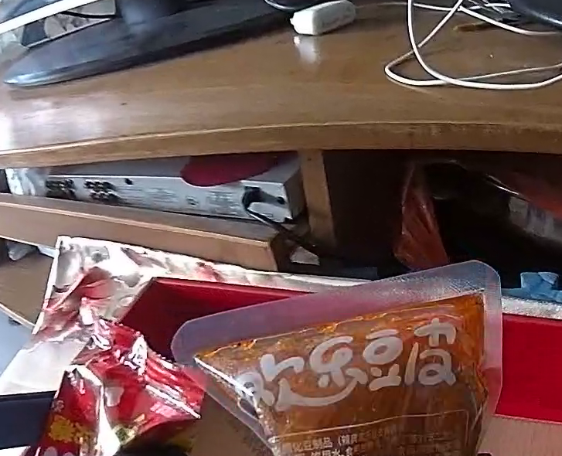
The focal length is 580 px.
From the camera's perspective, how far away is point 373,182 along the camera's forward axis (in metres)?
0.439

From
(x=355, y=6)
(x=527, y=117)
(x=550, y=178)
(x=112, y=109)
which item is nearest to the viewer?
(x=527, y=117)

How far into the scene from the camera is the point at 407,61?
1.351 ft

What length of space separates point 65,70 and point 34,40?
1.500ft

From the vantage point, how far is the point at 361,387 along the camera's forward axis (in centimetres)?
12.2

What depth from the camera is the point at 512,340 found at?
10.52 inches

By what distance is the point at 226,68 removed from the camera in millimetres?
499

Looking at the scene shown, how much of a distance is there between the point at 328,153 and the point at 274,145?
5.0 centimetres

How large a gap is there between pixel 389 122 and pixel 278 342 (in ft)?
0.737

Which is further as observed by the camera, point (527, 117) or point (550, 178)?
point (550, 178)

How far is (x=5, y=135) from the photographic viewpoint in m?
0.551

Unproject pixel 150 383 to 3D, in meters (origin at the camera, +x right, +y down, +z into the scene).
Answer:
(-0.041, 0.046, 0.170)

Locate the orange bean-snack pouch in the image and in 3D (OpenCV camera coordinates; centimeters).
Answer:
[370,413], at (1.9, 4.0, 11.9)

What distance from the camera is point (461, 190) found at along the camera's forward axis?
1.385 feet

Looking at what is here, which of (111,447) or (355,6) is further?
(355,6)

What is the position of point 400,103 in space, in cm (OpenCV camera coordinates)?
(7.2, -7.9, 34.9)

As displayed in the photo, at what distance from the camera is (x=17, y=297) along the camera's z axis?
0.799 metres

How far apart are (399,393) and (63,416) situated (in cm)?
12.2
